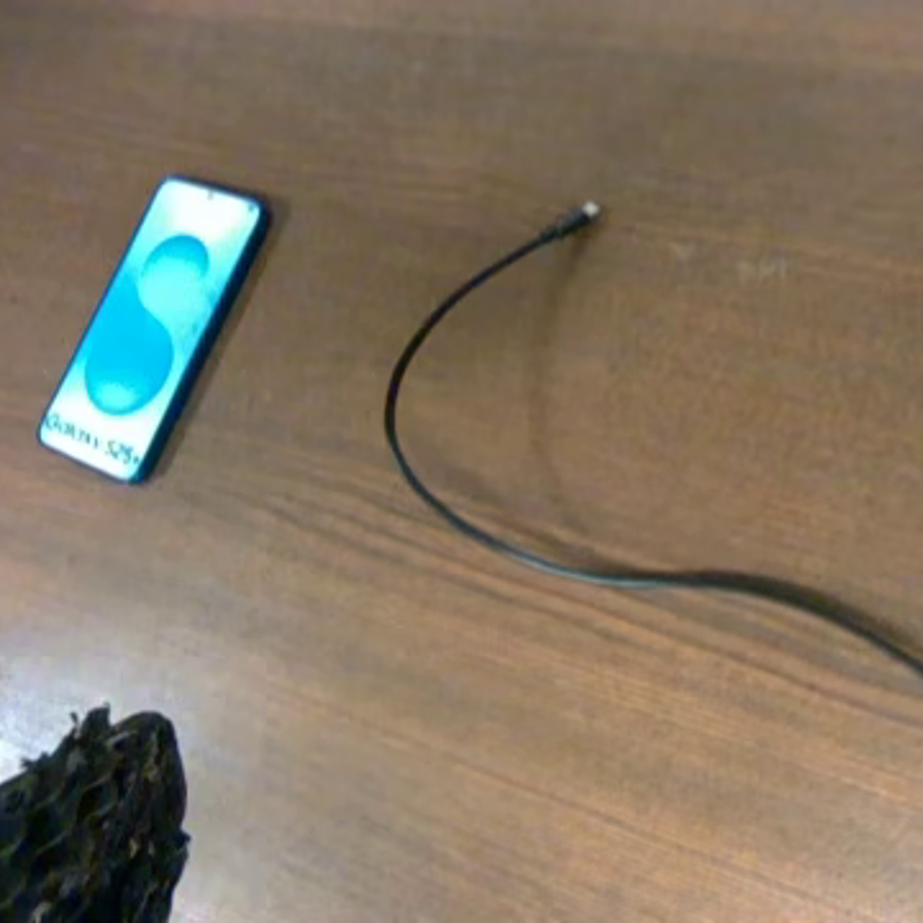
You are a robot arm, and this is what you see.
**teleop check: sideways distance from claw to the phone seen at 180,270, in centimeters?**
Approximately 21.6 centimeters left.

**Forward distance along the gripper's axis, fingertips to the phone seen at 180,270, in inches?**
14.3 inches in the pointing direction.

